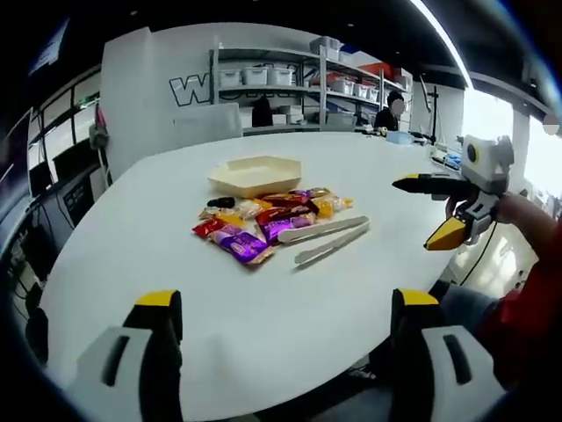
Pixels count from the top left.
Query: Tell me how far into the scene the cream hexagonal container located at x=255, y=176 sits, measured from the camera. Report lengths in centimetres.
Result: 44.1
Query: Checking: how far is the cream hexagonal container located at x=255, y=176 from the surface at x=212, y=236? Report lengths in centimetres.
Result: 24.3
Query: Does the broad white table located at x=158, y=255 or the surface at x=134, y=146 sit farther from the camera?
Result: surface at x=134, y=146
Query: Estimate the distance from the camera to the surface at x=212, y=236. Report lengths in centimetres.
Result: 23.0
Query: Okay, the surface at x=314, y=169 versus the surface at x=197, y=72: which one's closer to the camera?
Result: surface at x=314, y=169
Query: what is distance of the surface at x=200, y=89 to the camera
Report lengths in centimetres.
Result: 199.0
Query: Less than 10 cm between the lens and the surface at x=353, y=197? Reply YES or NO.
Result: NO
